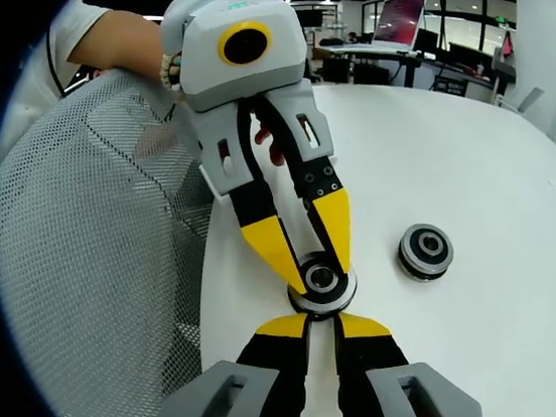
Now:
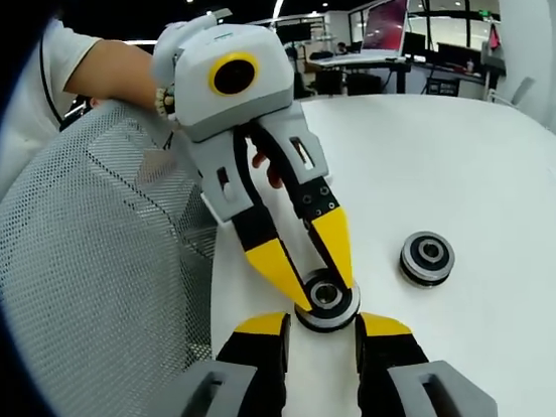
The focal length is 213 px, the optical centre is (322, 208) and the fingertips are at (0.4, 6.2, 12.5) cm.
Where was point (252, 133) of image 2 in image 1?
[257, 108]
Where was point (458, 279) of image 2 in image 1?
[455, 276]
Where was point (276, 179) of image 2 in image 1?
[278, 157]
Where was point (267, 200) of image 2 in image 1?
[268, 176]
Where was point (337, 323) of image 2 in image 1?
[330, 308]
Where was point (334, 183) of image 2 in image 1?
[337, 166]
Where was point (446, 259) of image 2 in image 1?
[445, 254]
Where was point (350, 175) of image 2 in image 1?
[354, 161]
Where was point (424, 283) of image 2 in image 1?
[421, 276]
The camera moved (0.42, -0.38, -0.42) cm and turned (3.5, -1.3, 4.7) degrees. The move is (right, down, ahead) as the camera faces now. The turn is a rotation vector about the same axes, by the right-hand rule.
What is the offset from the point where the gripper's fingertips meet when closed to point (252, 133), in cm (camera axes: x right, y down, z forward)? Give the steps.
Match in image 1: (257, 108)
Lens distortion: too large to triangulate
Depth ≈ 13.7 cm
Right of the camera ≈ -4.9 cm
Down from the camera ≈ -5.2 cm
From the fingertips = (right, down, depth) - fingertips = (-4.9, -5.2, 13.7) - (0.4, 6.2, 12.5) = (-5.3, -11.4, 1.2) cm
Would closing now pinch that exact spot? no
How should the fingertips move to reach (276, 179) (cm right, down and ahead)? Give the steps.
Match in image 1: (278, 157)
Lens distortion: small
Corrected for the turn = (278, 157) rotated by (-3.5, 1.3, -4.7) degrees = (280, 174)
Parallax in y = 174 - 179 = -5 px, too small to triangulate
Depth ≈ 17.5 cm
Right of the camera = (x - centre x) · depth / focal length = (276 - 322) · 17.5 / 213 = -3.8 cm
Down from the camera = (y - centre y) · depth / focal length = (179 - 208) · 17.5 / 213 = -2.4 cm
From the fingertips = (right, down, depth) - fingertips = (-3.8, -2.4, 17.5) - (0.4, 6.2, 12.5) = (-4.2, -8.6, 5.0) cm
Would closing now pinch that exact spot? no
